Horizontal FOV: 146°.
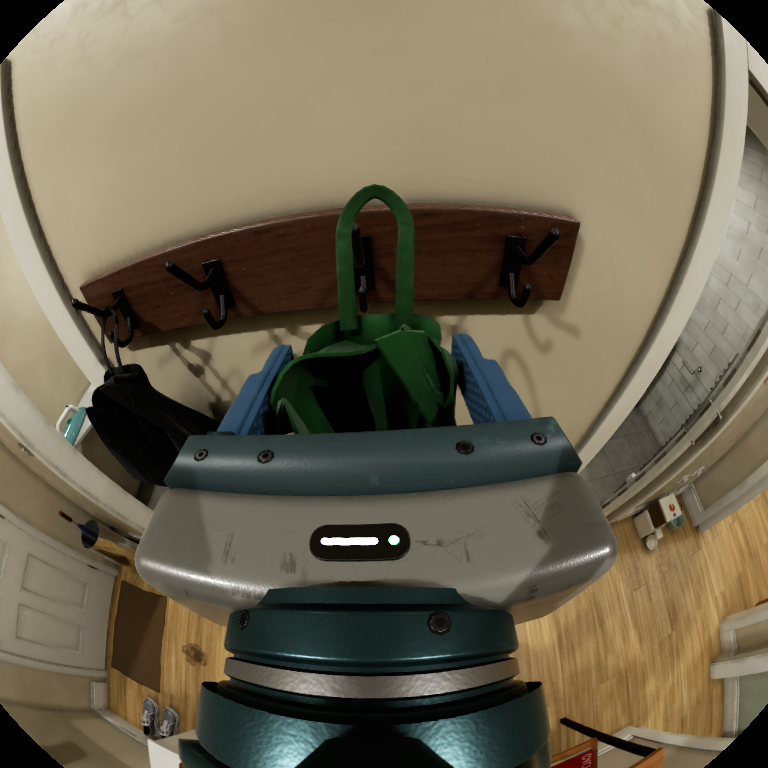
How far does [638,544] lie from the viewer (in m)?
1.297

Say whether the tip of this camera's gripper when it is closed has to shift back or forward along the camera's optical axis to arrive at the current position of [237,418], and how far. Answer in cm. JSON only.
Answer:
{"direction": "back", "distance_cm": 5.8}

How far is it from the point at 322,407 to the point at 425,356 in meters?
0.074

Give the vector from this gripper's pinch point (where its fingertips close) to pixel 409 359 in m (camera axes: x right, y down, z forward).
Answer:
(0.016, 0.007, -0.049)

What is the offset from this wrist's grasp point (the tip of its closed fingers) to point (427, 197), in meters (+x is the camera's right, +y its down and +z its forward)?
(0.046, -0.155, 0.075)

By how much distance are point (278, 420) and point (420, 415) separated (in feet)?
0.315

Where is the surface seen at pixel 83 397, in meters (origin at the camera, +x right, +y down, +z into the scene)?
(-1.967, 0.088, 1.269)

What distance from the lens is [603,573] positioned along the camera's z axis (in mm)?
42

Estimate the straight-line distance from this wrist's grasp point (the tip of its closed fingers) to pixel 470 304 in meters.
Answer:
0.207

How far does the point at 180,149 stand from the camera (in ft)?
0.569

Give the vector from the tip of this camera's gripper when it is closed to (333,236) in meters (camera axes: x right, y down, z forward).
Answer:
(-0.039, -0.116, 0.083)

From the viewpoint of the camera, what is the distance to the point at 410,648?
0.097 ft

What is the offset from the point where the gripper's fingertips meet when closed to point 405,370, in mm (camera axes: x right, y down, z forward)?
(15, 11, -48)

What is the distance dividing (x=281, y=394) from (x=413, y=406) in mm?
71

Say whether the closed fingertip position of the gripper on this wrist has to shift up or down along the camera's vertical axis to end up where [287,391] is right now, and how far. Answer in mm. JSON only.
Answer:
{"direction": "down", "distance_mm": 19}

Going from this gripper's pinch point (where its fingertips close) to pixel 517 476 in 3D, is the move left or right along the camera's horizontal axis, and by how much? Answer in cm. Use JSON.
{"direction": "right", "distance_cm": 3.7}

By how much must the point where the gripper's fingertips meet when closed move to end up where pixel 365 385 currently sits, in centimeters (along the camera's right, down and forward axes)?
(-0.3, 1.7, -0.6)

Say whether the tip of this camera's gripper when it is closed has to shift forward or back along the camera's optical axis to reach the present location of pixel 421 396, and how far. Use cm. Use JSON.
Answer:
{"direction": "back", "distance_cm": 4.1}

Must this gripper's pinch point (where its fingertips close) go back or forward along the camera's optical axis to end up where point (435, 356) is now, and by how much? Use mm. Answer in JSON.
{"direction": "back", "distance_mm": 38}

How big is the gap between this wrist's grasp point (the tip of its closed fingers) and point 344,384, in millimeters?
25
